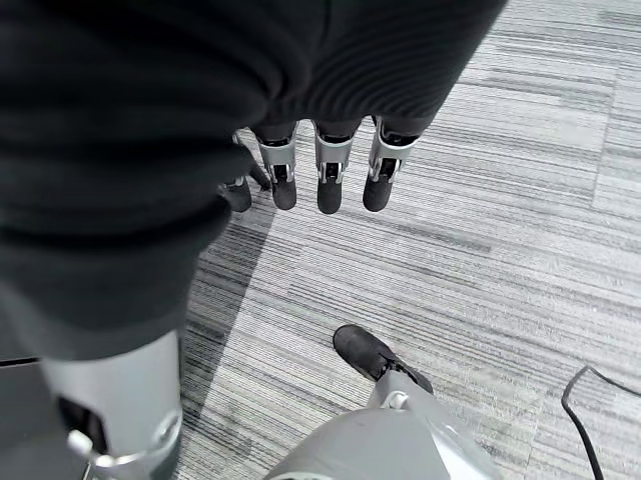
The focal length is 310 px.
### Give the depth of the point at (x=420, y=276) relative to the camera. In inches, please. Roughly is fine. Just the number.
22

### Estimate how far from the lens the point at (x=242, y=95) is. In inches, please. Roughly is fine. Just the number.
2

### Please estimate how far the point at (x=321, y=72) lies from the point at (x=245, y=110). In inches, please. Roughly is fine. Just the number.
1

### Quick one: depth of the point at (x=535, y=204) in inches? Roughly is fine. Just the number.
21

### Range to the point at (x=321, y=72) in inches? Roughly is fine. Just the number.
3

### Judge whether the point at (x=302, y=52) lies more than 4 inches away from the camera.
no

